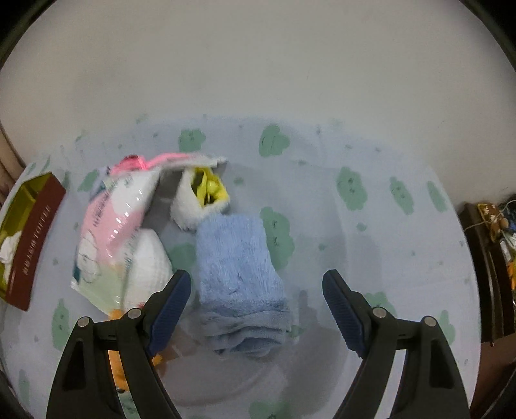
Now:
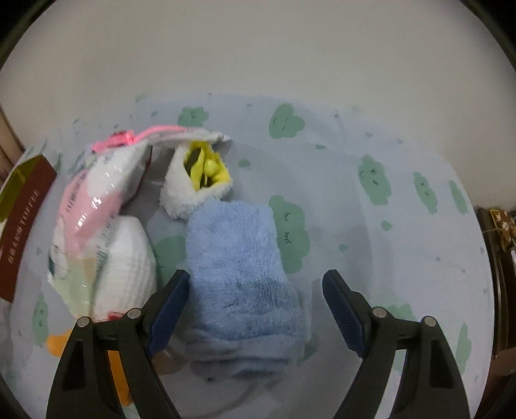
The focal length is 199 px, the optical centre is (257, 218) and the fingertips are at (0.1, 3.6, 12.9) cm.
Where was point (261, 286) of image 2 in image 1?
[256, 277]
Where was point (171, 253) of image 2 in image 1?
[182, 257]
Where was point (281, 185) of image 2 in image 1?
[270, 198]
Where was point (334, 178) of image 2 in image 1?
[315, 190]
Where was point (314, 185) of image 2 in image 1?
[298, 196]
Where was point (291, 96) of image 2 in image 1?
[278, 115]
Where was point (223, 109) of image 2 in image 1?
[217, 130]
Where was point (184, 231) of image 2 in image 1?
[193, 239]
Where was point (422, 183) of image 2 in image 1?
[399, 187]
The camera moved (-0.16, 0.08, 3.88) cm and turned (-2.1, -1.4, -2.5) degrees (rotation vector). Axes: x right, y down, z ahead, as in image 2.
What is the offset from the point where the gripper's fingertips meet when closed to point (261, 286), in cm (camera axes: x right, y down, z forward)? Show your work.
Same point in image 1: (256, 277)
Lens distortion: small
Without the rotation = (256, 277) rotated by (2.1, 1.4, 2.5) degrees = (258, 269)
Disparity in y = 269 - 286 = -17 px
Pixels from centre = 269 - 218 = 51 px
Depth = (focal length * move down - pixels from centre * move ahead) / disparity = (199 * 0.08 - 51 * 3.88) / (-17) = (15.92 - 197.88) / (-17) = -181.96 / (-17) = 10.7 cm
Right of the camera = (x - centre x) * depth / focal length = (261 - 257) * 10.7 / 199 = 0.2 cm
Down from the camera = (y - centre y) * depth / focal length = (286 - 218) * 10.7 / 199 = 3.7 cm
Offset = (right, down, depth) - fingertips = (0.2, 3.7, 10.7) - (0.1, 3.6, 12.9) = (0.1, 0.1, -2.2) cm
Between the fingers? yes
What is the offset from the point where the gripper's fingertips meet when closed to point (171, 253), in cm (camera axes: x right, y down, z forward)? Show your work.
Same point in image 1: (182, 257)
Lens distortion: small
Without the rotation = (182, 257) rotated by (2.1, 1.4, 2.5) degrees = (187, 246)
Disparity in x = 187 - 171 = 16 px
Pixels from centre = 187 - 257 = -70 px
Depth = (focal length * move right - pixels from centre * move ahead) / disparity = (199 * (-0.16) - (-70) * 3.88) / 16 = (-31.84 - (-271.6)) / 16 = 239.76 / 16 = 15.0 cm
Right of the camera: about -7.1 cm
Down from the camera: about 2.9 cm
Offset = (right, down, depth) - fingertips = (-7.1, 2.9, 15.0) - (0.1, 3.6, 12.9) = (-7.2, -0.7, 2.1) cm
Between the fingers? no
